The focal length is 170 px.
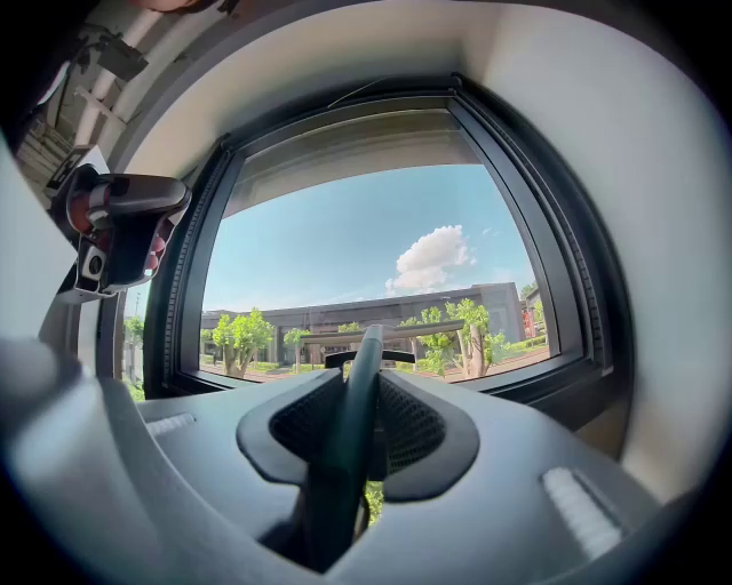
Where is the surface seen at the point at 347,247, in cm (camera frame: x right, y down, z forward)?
(-3.9, -9.6, 39.4)

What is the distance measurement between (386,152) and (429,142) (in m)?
0.146

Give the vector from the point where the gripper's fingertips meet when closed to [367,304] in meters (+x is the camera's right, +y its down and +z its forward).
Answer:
(0.015, -0.019, 0.249)

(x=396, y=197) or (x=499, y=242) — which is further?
(x=396, y=197)

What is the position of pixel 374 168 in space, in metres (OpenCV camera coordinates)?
(0.032, -0.350, 0.444)

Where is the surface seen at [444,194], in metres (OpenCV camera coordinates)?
(0.205, -0.238, 0.383)

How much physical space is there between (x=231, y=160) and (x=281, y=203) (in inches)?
11.39

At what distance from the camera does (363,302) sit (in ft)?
1.172

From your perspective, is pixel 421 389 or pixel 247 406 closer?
pixel 247 406

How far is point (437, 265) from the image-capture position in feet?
1.141

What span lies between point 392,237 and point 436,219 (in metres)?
0.114

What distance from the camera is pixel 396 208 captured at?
40.1 cm

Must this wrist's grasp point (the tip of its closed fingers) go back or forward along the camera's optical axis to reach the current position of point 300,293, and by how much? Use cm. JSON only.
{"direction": "forward", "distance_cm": 27.3}

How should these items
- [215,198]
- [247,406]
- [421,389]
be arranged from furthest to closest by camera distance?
[215,198]
[421,389]
[247,406]

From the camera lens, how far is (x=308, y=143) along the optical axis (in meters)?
0.495

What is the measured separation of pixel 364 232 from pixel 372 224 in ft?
0.094

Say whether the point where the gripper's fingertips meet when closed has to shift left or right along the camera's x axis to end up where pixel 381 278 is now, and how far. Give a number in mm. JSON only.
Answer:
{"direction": "right", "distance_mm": 44}

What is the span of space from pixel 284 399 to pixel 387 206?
43.9 centimetres

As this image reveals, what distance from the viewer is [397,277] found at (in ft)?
1.172

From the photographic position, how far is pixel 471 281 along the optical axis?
32.6 cm

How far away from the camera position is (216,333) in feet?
1.196

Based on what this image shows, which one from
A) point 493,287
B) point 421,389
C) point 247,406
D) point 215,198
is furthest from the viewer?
point 215,198

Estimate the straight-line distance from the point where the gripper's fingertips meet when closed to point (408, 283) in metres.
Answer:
0.270

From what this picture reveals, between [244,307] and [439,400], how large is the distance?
18.20 inches

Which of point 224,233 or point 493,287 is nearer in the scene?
point 493,287

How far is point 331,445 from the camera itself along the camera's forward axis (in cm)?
6.5

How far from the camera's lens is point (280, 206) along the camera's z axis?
1.501ft
